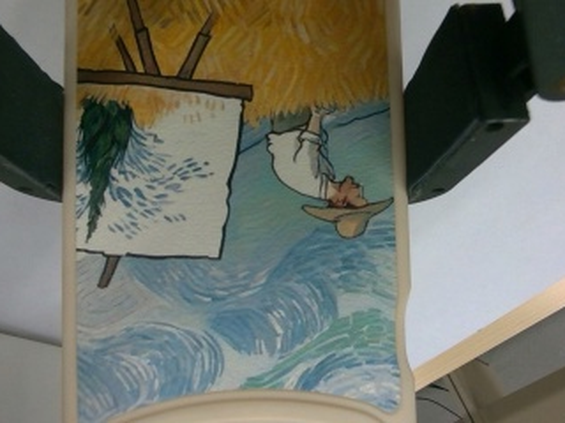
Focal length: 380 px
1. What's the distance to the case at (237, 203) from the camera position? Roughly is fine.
The case at (237, 203) appears at a camera distance of 3 inches.
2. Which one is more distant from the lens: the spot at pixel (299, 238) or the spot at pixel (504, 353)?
When the spot at pixel (299, 238) and the spot at pixel (504, 353) are compared by camera distance, the farther is the spot at pixel (504, 353).
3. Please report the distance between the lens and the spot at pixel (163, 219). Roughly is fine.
The spot at pixel (163, 219) is at a depth of 3 inches.
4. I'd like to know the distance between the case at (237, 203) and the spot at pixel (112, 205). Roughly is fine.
Between the case at (237, 203) and the spot at pixel (112, 205), the distance is 1 inch.
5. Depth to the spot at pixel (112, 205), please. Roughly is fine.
The spot at pixel (112, 205) sits 3 inches from the camera.
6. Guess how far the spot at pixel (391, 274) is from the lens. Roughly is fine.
Along the camera's viewing axis, the spot at pixel (391, 274) is 3 inches out.
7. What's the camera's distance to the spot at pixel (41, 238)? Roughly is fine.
The camera sees the spot at pixel (41, 238) at a depth of 8 inches.
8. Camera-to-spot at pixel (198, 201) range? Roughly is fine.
In this image, the depth of the spot at pixel (198, 201) is roughly 3 inches.
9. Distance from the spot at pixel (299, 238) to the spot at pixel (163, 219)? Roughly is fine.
The vector from the spot at pixel (163, 219) to the spot at pixel (299, 238) has a length of 1 inch.
